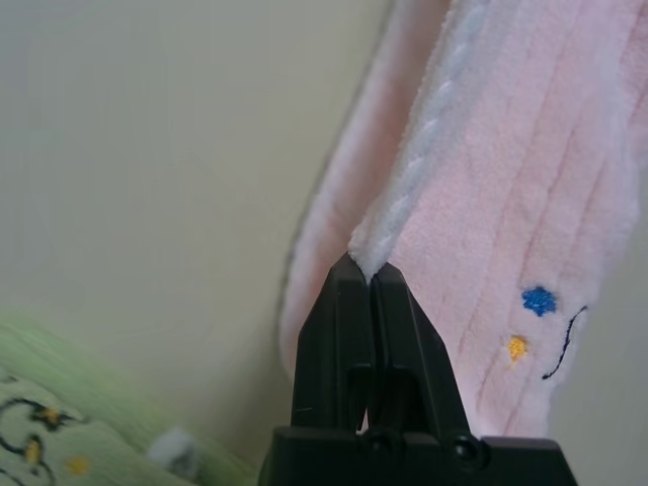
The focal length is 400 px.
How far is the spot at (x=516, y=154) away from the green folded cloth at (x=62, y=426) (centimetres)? 20.5
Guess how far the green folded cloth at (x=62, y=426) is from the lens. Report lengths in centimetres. 15.8
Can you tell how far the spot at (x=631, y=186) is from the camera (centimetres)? 14.0
